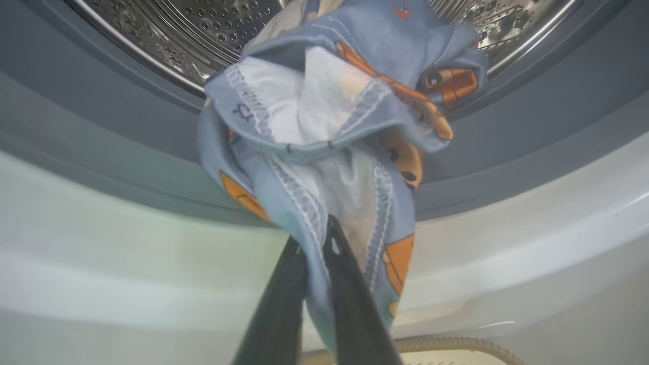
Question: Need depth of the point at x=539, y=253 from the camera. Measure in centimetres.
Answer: Roughly 16.0 centimetres.

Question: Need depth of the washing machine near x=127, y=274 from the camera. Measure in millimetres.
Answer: It's 136 millimetres away.

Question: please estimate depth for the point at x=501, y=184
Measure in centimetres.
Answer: The camera is 11.7 centimetres from the point at x=501, y=184.

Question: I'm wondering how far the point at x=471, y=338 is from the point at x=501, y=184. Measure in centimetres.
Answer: Looks like 21.4 centimetres.

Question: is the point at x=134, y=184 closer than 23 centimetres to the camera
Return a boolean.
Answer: True

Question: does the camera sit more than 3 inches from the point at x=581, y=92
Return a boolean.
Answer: True

